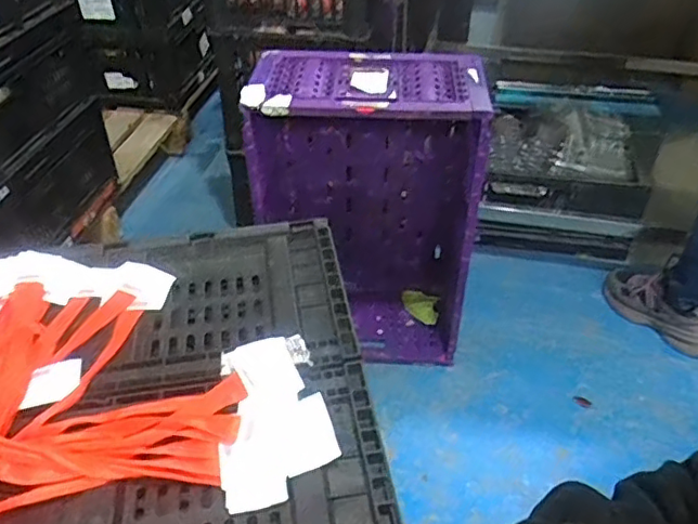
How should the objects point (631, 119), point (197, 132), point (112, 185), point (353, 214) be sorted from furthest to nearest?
point (197, 132) > point (631, 119) > point (112, 185) > point (353, 214)

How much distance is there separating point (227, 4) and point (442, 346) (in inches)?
32.28

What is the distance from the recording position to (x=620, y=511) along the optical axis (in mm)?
348

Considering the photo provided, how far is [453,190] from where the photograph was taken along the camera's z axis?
1.275m

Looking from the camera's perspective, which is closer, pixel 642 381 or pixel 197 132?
pixel 642 381

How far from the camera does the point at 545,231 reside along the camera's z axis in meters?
1.537

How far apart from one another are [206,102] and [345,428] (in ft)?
5.830

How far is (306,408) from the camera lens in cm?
47.1

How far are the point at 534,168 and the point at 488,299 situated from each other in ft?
1.189

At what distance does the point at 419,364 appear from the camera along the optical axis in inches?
51.19

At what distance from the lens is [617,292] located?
1.465 m

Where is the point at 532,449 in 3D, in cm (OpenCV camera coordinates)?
(34.3, 35.1, 117.8)

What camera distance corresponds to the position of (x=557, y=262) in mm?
1610

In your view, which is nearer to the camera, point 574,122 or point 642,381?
point 642,381

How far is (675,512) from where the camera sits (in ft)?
1.135

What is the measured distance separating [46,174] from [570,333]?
45.99 inches

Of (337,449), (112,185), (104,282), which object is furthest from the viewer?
(112,185)

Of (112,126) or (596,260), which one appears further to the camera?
(112,126)

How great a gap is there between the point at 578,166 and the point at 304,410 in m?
1.278

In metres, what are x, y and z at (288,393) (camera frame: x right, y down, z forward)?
(-0.046, 0.100, 0.478)

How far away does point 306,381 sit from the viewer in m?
0.494

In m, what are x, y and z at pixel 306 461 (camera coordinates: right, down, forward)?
(-0.030, 0.140, 0.441)

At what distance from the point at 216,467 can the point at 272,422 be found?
1.99 inches
